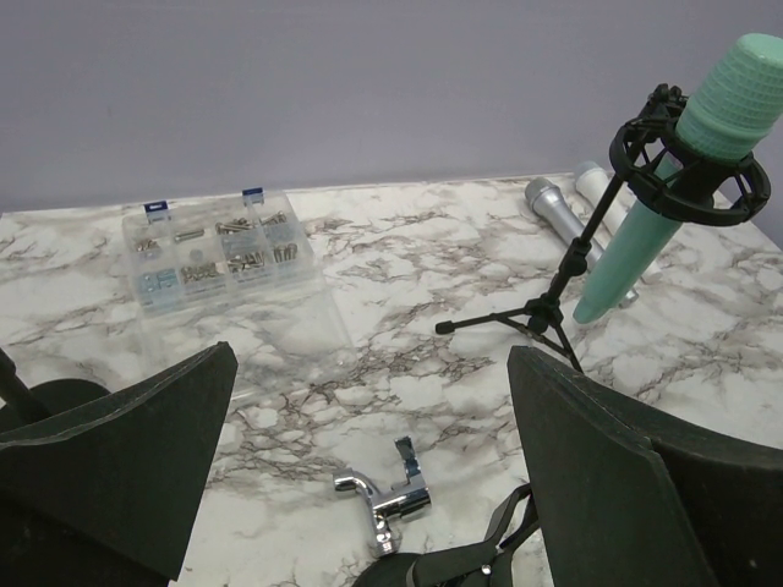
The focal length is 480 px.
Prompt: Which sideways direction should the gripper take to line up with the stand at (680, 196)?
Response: right

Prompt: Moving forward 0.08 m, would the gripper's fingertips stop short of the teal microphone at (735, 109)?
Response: Yes.

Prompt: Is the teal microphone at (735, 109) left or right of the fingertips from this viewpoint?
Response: right

